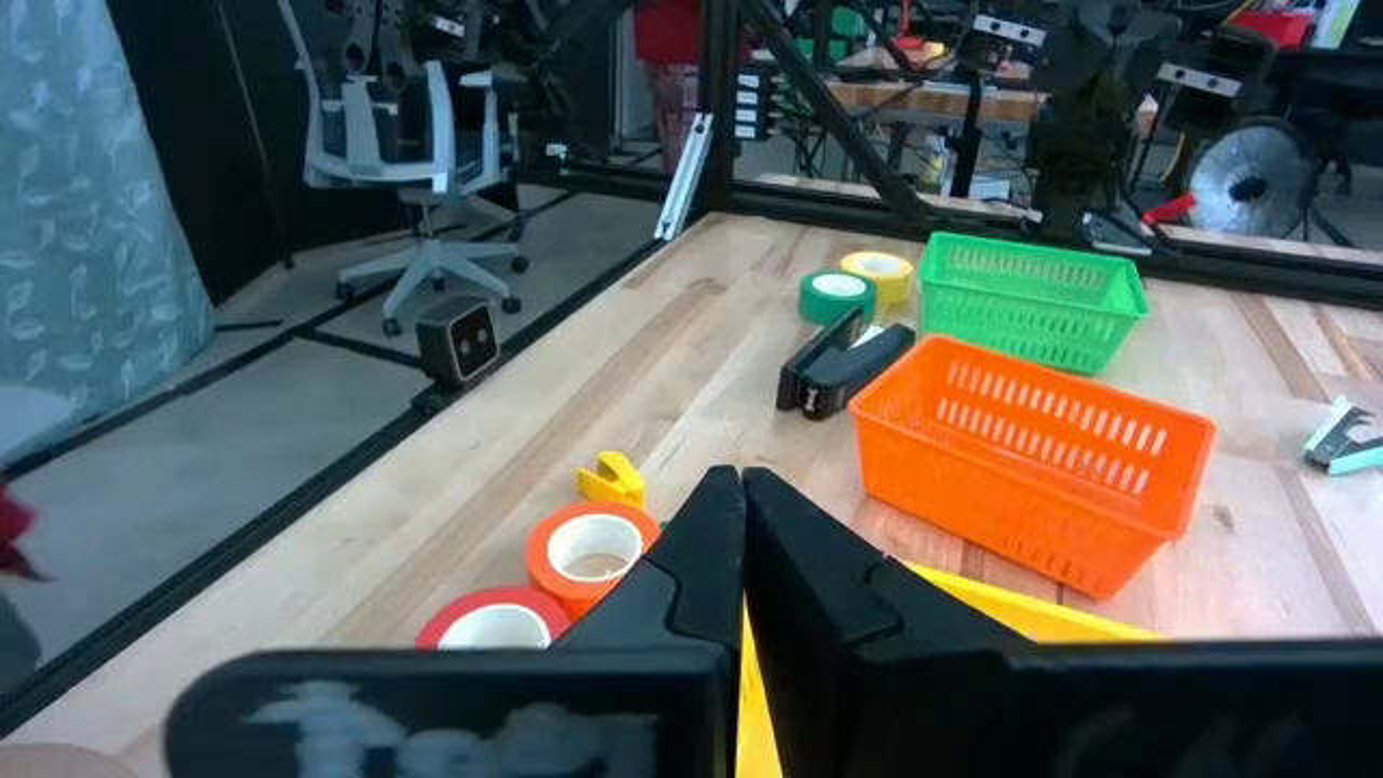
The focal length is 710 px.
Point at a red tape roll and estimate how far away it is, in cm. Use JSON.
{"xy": [506, 616], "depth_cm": 28.3}
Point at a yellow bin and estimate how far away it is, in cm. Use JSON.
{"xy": [1034, 616], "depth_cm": 24.6}
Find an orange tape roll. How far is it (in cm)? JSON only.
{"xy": [593, 539], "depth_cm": 33.9}
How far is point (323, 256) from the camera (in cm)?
276.7
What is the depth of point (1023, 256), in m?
0.564
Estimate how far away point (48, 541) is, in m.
1.430
